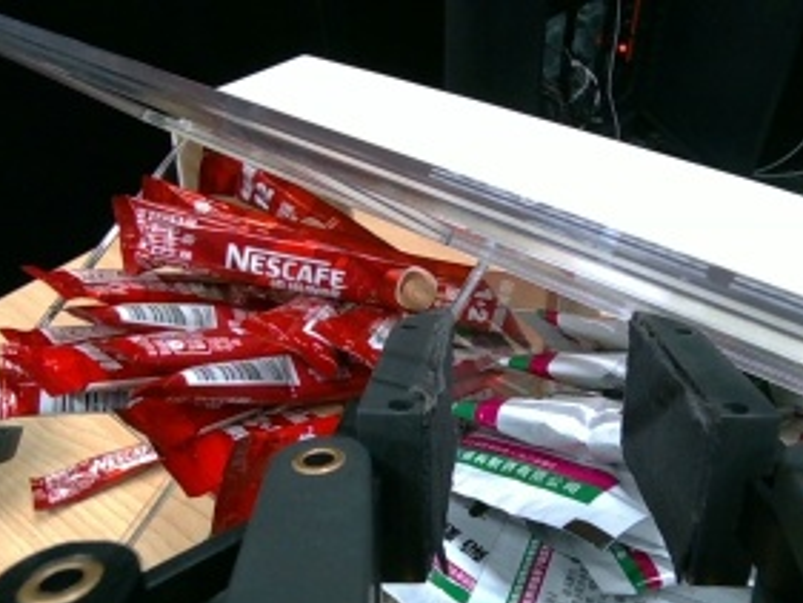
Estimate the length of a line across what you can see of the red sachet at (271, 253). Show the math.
Actual size: about 10.0 cm
Edge pixels: (122, 232), (430, 276)
Size in the image = sqrt((430 - 122)^2 + (276 - 232)^2) = 311 px
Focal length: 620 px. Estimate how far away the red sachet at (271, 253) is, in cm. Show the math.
Depth = focal length * actual size / size in the image = 620 * 10.0 / 311 = 19.9 cm
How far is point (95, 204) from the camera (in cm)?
103.3
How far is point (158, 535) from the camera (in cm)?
37.3
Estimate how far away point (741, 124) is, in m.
1.513
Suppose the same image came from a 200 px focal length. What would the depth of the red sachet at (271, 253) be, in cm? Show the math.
Depth = focal length * actual size / size in the image = 200 * 10.0 / 311 = 6.4 cm
